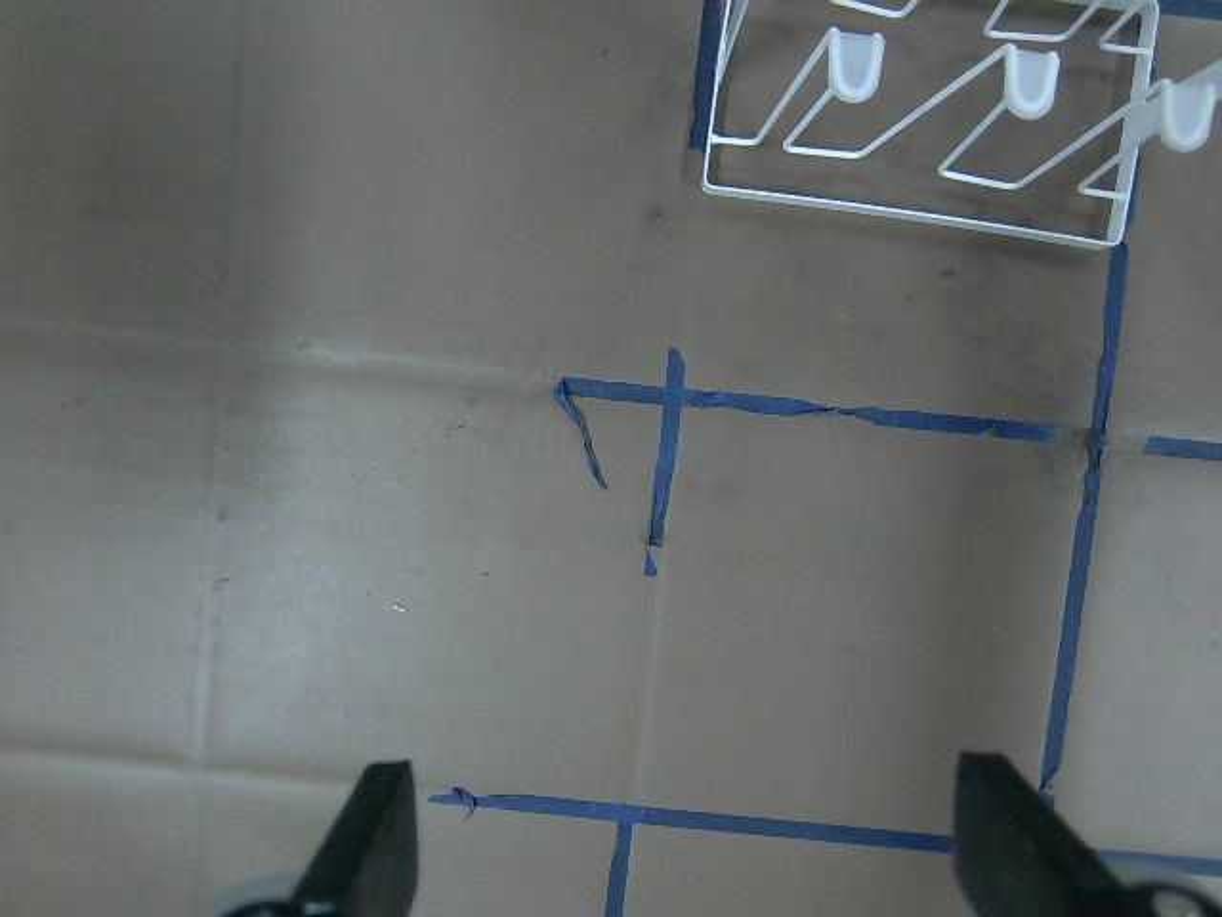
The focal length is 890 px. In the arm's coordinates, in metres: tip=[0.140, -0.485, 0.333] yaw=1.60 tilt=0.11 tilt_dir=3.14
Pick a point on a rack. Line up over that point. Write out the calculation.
Rack: pixel (902, 213)
Where the gripper would land: (637, 563)
Error right in the image ~ 0.149 m
Error up in the image ~ 0.189 m
Image right, in the arm's axes = (cos(yaw), sin(yaw)) = (cos(1.60), sin(1.60)) = (-0.029, 1.000)
Image up, in the arm's axes = (-sin(yaw), cos(yaw)) = (-1.000, -0.029)
Move = error right * image right + error up * image up = 0.149 * (-0.029, 1.000) + 0.189 * (-1.000, -0.029) = (-0.193, 0.144) m
New position = tip + move = (0.140, -0.485) + (-0.193, 0.144) = (-0.053, -0.341) m
Distance to move = sqrt((-0.193)**2 + 0.144**2) = 0.241 m
Lined up before moving (within 0.02 m)? 0.241 >= 0.02, so no
